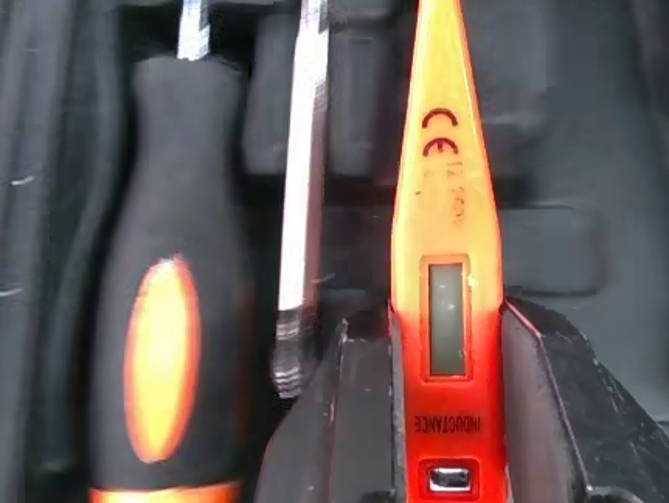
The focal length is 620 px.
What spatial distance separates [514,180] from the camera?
0.378 feet

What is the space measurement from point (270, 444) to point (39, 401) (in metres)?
0.050

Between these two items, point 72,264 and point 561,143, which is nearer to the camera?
point 72,264

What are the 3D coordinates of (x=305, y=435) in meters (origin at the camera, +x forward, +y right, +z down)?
(0.067, -0.003, 0.020)

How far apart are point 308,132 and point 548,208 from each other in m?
0.052

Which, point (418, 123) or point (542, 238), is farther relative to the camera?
point (542, 238)

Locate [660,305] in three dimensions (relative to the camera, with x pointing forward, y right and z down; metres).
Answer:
(0.119, 0.067, 0.011)

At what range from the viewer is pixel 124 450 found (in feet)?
0.314

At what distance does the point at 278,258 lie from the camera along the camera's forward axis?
0.112 meters

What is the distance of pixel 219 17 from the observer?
12.0cm

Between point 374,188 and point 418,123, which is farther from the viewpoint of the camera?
point 374,188

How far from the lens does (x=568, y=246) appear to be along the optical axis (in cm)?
12.2

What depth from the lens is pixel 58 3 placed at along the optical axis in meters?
0.112

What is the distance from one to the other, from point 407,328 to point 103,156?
6.1 cm

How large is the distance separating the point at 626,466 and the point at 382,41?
0.289ft

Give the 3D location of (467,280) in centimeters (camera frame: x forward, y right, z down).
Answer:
(8.9, 2.0, 0.4)

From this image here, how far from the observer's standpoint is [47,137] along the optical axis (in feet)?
0.344

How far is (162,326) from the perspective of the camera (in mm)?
99

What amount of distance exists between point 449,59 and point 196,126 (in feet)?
0.148

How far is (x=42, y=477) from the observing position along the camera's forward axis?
0.095 m

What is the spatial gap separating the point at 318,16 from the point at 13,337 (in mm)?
76
